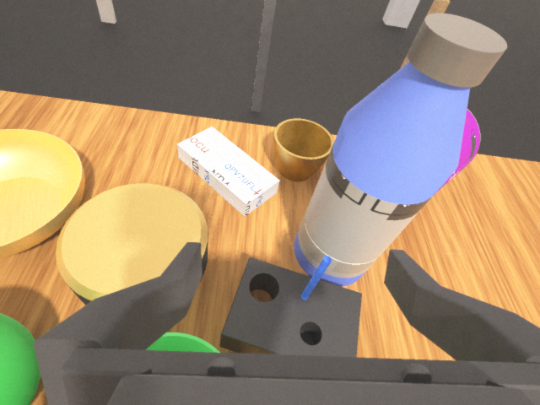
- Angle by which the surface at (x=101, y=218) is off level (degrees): 0°
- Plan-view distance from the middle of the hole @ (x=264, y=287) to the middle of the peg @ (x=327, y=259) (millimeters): 25 millimetres
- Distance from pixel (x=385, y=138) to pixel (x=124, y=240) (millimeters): 151 millimetres
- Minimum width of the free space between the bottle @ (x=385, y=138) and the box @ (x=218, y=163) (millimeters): 37 millimetres
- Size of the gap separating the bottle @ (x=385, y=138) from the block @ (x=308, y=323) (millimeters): 11 millimetres
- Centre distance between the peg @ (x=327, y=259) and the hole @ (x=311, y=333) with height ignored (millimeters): 21 millimetres
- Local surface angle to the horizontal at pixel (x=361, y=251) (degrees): 90°
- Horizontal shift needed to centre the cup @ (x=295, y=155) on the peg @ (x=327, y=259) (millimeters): 132 millimetres
